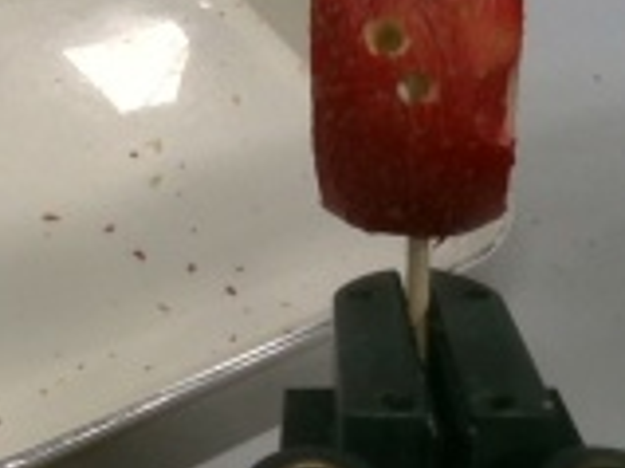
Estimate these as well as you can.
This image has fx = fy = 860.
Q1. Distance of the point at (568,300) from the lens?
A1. About 19.6 cm.

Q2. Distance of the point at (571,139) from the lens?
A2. About 24.2 cm.

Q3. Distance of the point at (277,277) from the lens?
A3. About 17.7 cm.

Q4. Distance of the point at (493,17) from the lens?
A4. About 7.1 cm.

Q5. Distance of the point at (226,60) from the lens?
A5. About 22.5 cm.

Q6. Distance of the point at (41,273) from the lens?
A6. About 16.4 cm.

